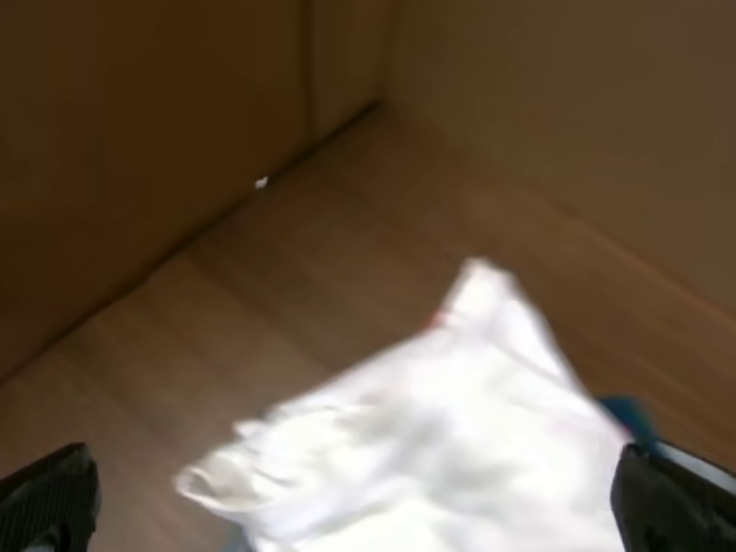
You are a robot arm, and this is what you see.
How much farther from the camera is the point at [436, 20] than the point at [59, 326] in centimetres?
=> 8.8
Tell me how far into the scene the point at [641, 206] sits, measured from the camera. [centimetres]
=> 45.6
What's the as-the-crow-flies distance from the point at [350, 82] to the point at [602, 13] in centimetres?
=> 22.4
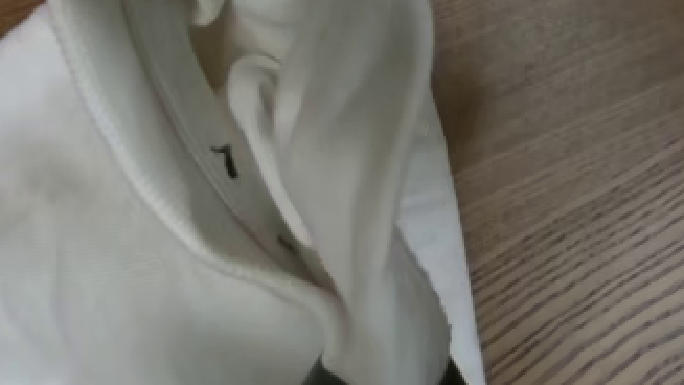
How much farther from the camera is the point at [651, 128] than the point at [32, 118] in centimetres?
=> 6.7
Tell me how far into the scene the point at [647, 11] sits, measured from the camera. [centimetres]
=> 27.2
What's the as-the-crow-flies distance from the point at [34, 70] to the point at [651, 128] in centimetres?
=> 23.2
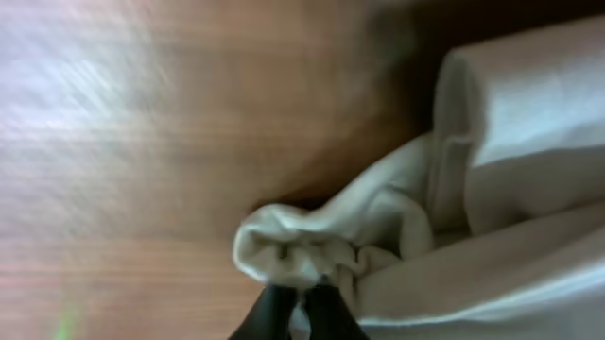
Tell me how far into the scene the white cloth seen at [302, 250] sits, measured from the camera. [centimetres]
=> 9.0
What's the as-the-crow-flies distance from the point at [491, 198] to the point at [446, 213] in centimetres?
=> 1.2
